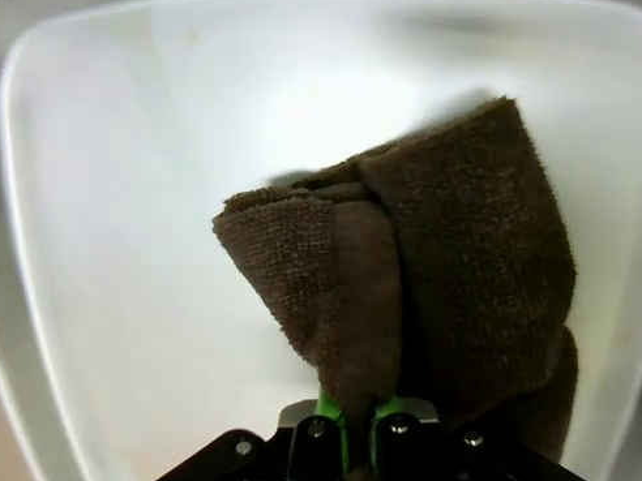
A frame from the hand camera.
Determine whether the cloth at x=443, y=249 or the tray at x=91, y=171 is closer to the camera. the cloth
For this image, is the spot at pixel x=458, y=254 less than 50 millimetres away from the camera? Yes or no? no
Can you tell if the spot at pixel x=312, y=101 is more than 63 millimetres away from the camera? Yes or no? yes
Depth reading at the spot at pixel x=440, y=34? 128 millimetres
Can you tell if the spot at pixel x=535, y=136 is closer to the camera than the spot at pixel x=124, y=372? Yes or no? yes
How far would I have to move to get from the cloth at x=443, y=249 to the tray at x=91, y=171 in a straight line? 132 millimetres
